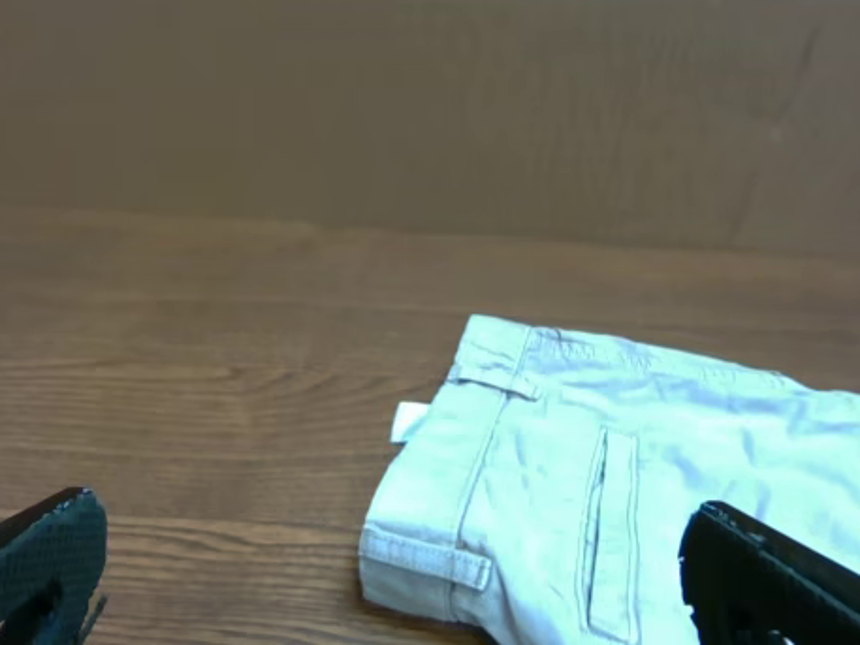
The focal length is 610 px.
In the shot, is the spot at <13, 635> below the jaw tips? yes
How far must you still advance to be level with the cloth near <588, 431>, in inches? around 7.5 in
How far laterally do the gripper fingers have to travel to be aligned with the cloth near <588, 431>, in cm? right by 9.9 cm
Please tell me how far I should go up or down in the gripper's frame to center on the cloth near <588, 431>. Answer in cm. down by 12.7 cm
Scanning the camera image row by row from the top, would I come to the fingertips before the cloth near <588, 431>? no
